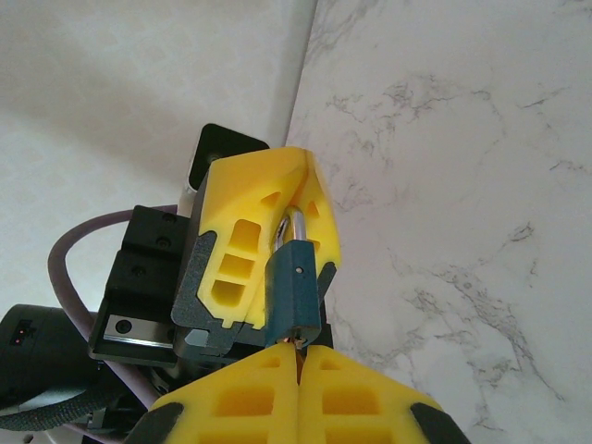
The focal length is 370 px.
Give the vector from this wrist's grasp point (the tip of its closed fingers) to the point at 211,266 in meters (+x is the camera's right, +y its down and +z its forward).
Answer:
(-0.028, -0.022, 0.026)

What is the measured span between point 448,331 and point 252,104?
1.788 feet

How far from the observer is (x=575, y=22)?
182 mm

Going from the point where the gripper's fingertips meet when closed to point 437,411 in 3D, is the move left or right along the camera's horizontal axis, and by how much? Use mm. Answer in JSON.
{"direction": "right", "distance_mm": 24}

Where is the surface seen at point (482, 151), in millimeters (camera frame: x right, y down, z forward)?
(115, -45, 223)

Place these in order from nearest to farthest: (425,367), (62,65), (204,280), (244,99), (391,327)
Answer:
1. (204,280)
2. (425,367)
3. (391,327)
4. (62,65)
5. (244,99)

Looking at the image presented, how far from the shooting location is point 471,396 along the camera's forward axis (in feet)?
0.659

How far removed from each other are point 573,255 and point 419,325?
108 mm

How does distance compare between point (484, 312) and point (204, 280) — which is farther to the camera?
point (484, 312)

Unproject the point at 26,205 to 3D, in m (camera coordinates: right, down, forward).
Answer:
(-0.423, -0.030, 0.565)

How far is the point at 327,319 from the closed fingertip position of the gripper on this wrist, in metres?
0.286

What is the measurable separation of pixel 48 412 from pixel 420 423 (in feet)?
0.639

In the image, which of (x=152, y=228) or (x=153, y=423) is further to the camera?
(x=152, y=228)

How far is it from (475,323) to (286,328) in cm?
16.2

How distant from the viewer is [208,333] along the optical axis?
132 mm

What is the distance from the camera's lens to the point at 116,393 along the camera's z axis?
0.629 feet

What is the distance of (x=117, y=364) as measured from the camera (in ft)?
0.493

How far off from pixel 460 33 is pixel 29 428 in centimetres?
35.5

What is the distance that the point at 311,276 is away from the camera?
0.095m

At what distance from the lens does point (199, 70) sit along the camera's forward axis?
0.614 metres

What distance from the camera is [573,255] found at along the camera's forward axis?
0.539ft

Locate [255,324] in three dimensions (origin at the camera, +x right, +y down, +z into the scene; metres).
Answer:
(-0.015, 0.037, 0.134)

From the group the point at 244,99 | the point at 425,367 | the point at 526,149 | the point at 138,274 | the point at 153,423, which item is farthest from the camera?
the point at 244,99

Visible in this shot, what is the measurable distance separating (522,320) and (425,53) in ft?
0.717

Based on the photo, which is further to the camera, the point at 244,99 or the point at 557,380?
the point at 244,99

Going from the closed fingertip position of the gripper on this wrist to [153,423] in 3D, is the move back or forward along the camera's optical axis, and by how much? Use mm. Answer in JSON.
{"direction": "back", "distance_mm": 35}

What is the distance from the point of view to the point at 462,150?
0.782ft
